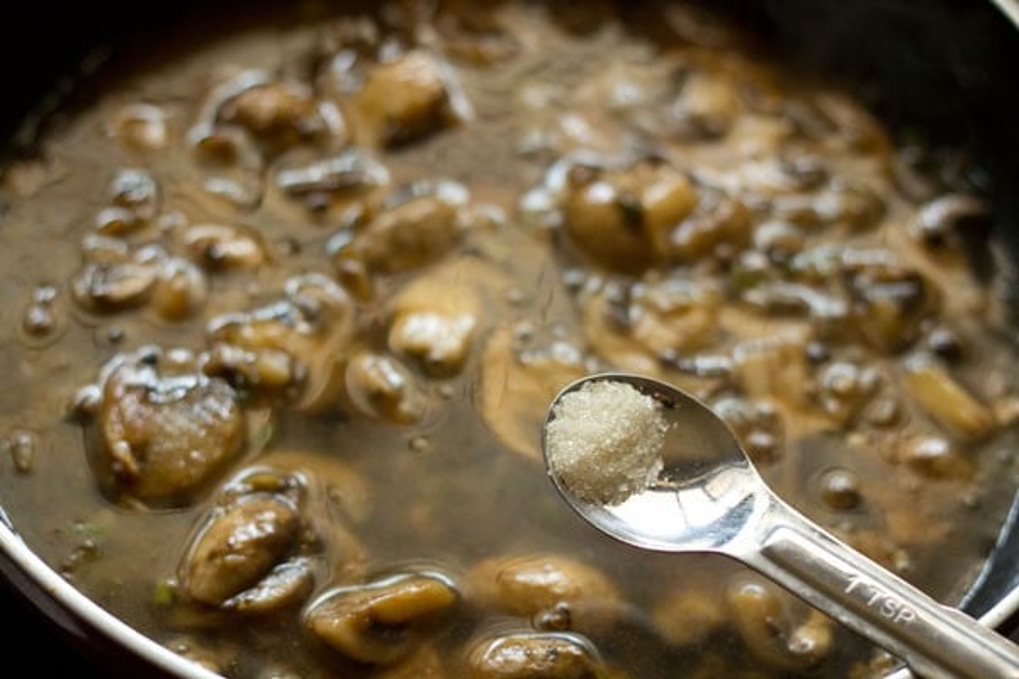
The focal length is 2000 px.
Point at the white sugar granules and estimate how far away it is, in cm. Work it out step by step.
Position in the image: (605, 442)
Endpoints: (568, 489), (644, 394)
Size in pixels = √((644 − 568)² + (489 − 394)²) = 122 px
True size ≈ 2.3 cm
Depth = focal length × true size / size in pixels = 2000 × 2.3 / 122 = 37.7 cm
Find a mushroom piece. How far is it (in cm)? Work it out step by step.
Position in the image: (165, 426)
Endpoints: (131, 353), (196, 496)
Size in pixels = √((196 − 131)² + (496 − 353)²) = 157 px
True size ≈ 3.1 cm
Depth = focal length × true size / size in pixels = 2000 × 3.1 / 157 = 39.5 cm
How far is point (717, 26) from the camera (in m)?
0.505
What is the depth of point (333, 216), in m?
0.439
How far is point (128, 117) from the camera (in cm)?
45.8
